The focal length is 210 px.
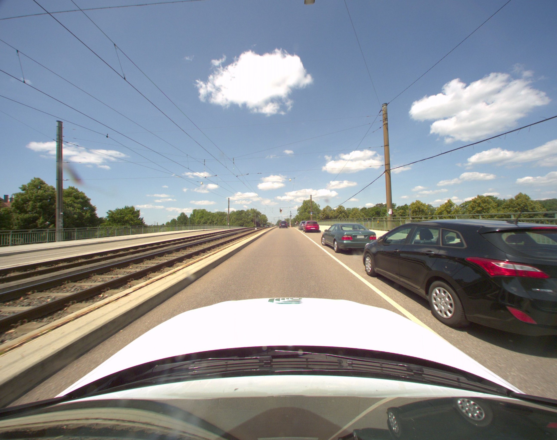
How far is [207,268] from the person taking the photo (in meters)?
6.30

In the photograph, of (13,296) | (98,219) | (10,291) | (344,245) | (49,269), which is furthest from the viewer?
(98,219)

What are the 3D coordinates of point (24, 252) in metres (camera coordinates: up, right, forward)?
(-2.08, -16.00, 12.94)

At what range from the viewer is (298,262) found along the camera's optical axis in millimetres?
7606

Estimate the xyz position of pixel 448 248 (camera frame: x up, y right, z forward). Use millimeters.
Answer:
(-428, 2455, 3078)

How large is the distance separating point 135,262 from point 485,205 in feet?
311

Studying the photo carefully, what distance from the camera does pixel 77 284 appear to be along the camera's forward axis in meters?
4.81

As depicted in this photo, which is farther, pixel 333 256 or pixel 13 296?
pixel 333 256

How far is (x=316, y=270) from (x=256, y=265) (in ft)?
6.83

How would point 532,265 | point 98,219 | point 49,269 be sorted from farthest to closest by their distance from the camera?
point 98,219
point 49,269
point 532,265

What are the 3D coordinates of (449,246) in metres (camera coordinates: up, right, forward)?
(-0.39, 2.44, 3.05)

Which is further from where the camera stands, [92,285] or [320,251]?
[320,251]

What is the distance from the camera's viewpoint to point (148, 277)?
5.17m

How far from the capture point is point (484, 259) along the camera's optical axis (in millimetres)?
2534

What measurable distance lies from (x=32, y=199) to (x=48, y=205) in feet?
9.96

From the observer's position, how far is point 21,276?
5.32 m

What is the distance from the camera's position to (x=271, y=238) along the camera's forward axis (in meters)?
17.4

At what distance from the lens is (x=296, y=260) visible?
7.86 meters

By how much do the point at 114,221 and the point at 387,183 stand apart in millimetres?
62194

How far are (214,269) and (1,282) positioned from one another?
4.79 meters

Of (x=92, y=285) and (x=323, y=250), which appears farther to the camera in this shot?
(x=323, y=250)

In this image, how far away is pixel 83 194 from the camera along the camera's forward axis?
191 ft

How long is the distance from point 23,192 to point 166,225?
27.2 metres
